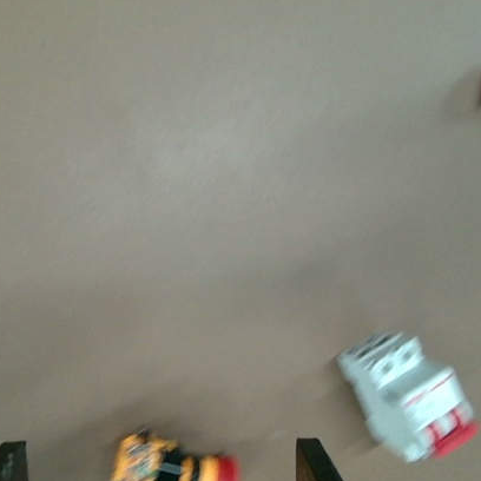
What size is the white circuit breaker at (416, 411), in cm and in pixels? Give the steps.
True span ≈ 8.7 cm
Edge pixels: (380, 333), (438, 456)
Span in the image = √((438 − 380)² + (456 − 333)²) = 136 px
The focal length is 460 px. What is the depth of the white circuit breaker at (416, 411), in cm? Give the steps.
Depth = focal length × true span / span in the image = 460 × 8.7 / 136 = 29.4 cm
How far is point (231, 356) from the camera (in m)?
0.317
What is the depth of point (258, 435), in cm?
32.6
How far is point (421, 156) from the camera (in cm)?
33.5
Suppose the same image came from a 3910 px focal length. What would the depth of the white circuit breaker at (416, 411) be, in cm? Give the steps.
Depth = focal length × true span / span in the image = 3910 × 8.7 / 136 = 250.1 cm
